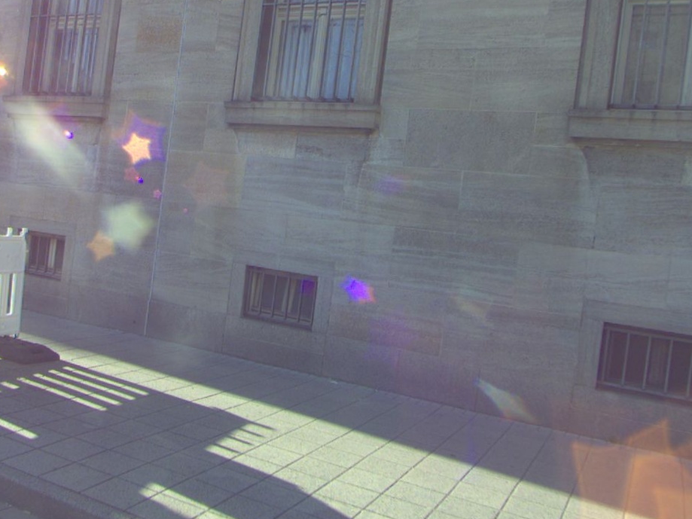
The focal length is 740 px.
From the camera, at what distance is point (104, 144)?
8457 mm

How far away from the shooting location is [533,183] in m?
6.75

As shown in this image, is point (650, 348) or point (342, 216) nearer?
point (650, 348)

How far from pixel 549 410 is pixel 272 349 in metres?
2.61

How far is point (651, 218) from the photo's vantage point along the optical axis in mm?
6434

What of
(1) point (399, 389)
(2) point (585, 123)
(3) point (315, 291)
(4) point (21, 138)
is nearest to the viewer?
(2) point (585, 123)

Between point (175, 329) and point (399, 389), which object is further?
point (175, 329)

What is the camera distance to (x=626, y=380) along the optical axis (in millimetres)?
6570

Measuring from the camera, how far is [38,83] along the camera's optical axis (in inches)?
359

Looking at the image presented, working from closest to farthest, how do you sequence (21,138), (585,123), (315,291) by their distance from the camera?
(585,123), (315,291), (21,138)

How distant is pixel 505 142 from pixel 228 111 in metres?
2.80

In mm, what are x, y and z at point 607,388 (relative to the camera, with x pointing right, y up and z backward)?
(2105, -1017, -6661)

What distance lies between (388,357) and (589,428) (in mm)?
1725

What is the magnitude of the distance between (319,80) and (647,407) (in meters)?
4.15

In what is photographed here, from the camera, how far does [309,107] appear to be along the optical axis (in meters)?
7.39

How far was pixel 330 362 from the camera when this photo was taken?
733cm

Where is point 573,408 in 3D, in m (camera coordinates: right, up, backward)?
(1.82, -1.17, -6.59)

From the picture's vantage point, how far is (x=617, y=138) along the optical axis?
6.44 metres

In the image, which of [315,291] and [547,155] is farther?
[315,291]

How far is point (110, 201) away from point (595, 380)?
17.5ft

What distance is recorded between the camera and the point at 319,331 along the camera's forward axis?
24.3 feet

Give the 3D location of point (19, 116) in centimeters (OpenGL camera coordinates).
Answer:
(-413, 175, -886)

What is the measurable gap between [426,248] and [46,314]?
15.4ft
